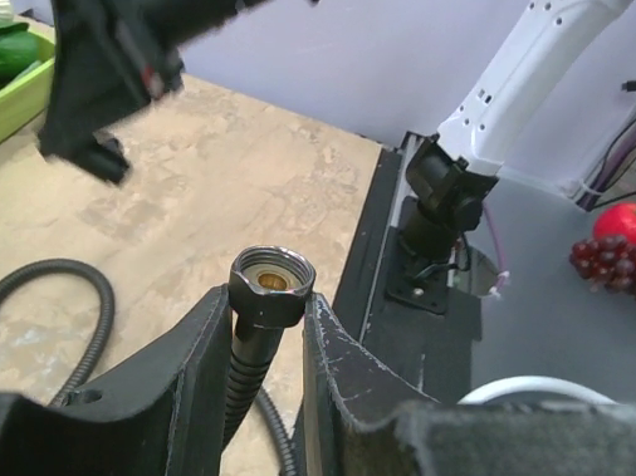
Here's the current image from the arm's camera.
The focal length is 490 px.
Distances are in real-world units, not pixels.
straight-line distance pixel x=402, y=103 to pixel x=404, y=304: 39.7 cm
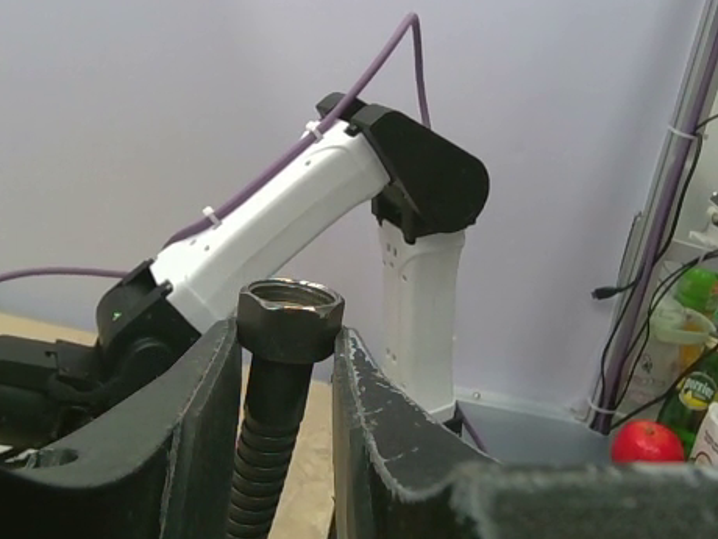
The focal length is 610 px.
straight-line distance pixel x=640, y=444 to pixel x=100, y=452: 78.2 cm
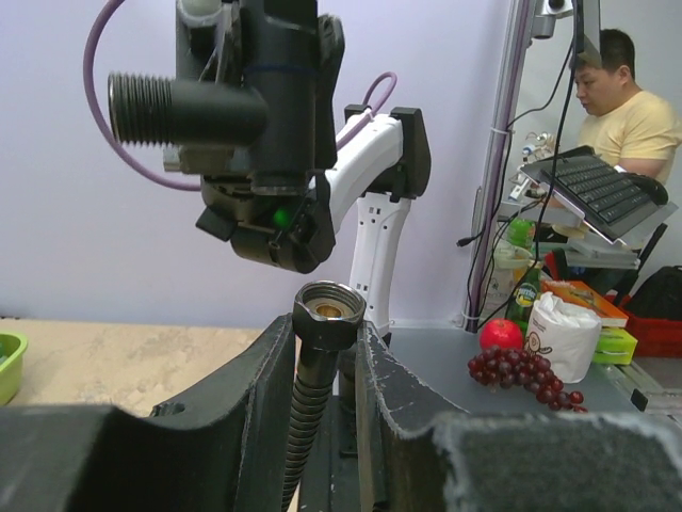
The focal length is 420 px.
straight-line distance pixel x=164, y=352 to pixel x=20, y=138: 49.3 cm
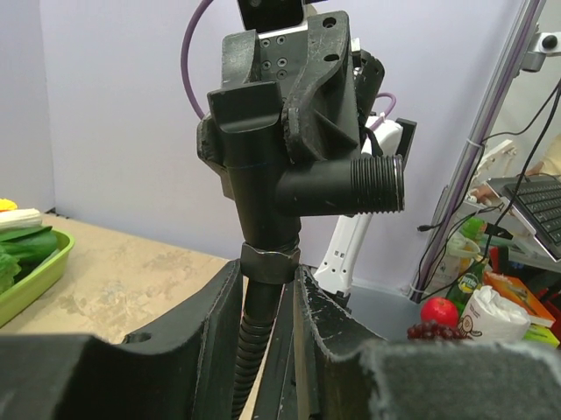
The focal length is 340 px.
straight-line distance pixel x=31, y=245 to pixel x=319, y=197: 71.2 cm
